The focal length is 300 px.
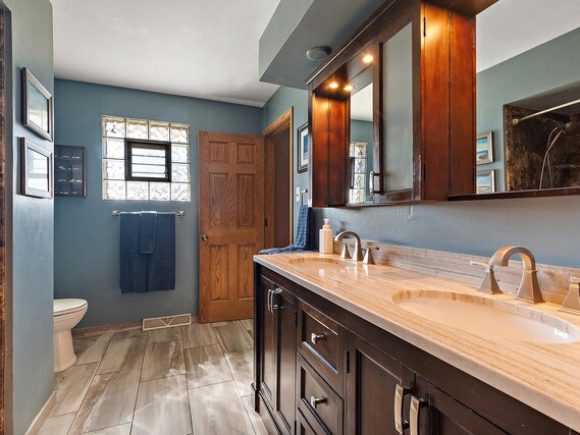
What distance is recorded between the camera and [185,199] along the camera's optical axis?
125 inches

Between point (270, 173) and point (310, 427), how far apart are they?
2.64 meters

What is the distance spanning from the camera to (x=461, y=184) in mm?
1098

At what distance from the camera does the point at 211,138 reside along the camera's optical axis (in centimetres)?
312

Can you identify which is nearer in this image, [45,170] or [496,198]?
[496,198]

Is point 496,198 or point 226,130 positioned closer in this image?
point 496,198

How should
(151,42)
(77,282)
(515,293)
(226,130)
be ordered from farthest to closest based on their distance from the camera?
(226,130) → (77,282) → (151,42) → (515,293)

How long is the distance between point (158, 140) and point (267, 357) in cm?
249

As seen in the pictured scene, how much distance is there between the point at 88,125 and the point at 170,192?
0.97m

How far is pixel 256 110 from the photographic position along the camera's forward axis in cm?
349

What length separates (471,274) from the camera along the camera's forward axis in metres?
1.07

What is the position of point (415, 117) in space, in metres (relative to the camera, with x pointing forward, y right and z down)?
(1.10, 0.45, -0.36)

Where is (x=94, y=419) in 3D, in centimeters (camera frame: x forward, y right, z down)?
(163, -111, 114)

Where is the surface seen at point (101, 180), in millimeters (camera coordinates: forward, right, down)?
(2827, -1855, -361)

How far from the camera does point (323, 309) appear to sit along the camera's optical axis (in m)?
1.04

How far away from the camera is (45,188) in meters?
1.62

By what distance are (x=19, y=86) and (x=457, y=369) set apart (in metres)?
2.02

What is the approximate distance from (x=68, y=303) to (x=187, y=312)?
1134 mm

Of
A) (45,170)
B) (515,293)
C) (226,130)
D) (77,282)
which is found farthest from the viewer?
(226,130)

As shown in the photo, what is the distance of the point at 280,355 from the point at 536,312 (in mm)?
1033

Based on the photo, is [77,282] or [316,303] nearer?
[316,303]

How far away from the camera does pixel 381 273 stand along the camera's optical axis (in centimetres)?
126

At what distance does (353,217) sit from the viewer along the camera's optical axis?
5.99ft
